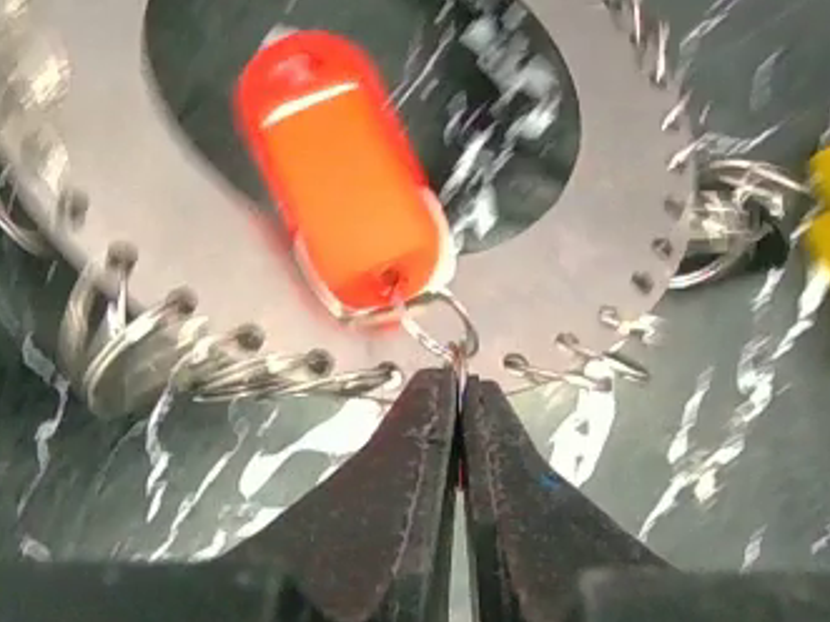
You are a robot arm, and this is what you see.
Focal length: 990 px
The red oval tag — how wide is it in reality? approx. 29 mm
